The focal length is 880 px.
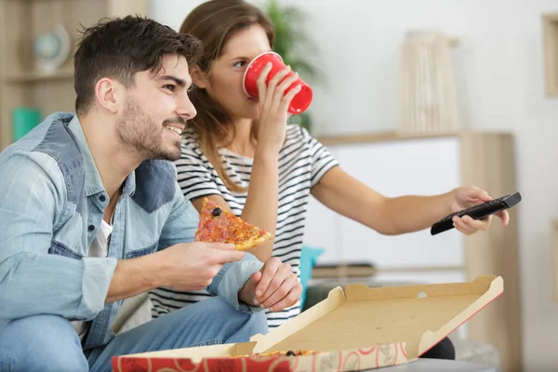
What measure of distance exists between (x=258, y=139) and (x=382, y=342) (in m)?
0.79

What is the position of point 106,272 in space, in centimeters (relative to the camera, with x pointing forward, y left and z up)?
(132, 26, -13)

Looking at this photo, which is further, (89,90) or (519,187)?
(519,187)

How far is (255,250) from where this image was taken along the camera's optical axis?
73.3 inches

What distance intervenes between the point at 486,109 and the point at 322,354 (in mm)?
2620

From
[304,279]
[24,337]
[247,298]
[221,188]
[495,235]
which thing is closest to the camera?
[24,337]

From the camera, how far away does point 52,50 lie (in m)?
4.12

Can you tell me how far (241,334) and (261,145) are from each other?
0.47 meters

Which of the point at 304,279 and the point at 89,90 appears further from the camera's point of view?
the point at 304,279

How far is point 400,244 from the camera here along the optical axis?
3375 millimetres

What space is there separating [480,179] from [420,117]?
0.35m

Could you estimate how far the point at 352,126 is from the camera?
3.77m

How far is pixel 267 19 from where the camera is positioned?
6.81 feet

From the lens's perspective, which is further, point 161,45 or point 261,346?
point 161,45

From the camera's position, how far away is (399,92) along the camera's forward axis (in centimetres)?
351

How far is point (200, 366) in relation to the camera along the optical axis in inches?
44.4

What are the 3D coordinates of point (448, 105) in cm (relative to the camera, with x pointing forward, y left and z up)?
(342, -66, 31)

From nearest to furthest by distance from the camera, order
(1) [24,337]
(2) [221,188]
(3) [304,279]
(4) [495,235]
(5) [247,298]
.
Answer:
1. (1) [24,337]
2. (5) [247,298]
3. (2) [221,188]
4. (3) [304,279]
5. (4) [495,235]

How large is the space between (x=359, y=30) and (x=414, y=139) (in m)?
0.65

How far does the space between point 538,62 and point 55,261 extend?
2615 mm

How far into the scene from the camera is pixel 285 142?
2.13m

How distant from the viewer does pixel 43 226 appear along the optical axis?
138cm

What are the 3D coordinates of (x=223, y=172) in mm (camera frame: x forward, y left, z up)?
(2025, 128, 31)
